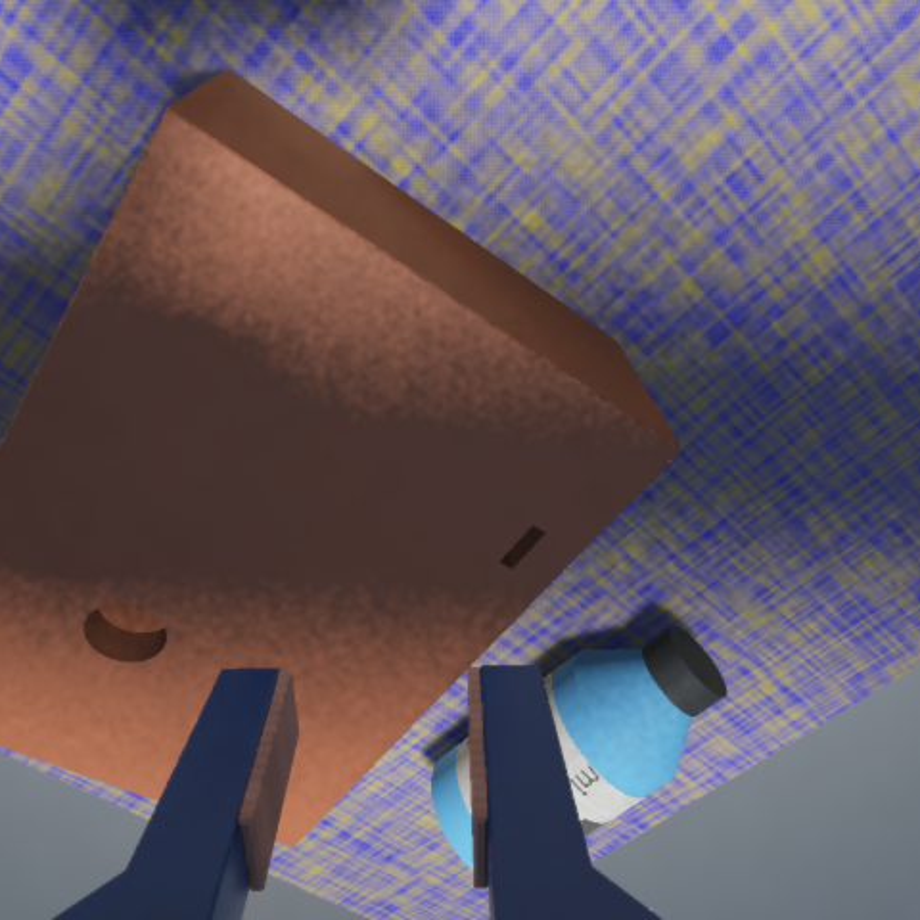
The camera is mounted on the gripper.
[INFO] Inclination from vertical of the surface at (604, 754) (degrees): 57
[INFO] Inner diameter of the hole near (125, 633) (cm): 2.2
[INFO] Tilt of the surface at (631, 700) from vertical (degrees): 30
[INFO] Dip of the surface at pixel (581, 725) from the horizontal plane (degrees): 58
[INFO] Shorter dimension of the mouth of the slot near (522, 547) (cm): 0.4
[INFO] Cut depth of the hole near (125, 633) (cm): 1.2
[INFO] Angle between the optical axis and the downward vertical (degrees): 32
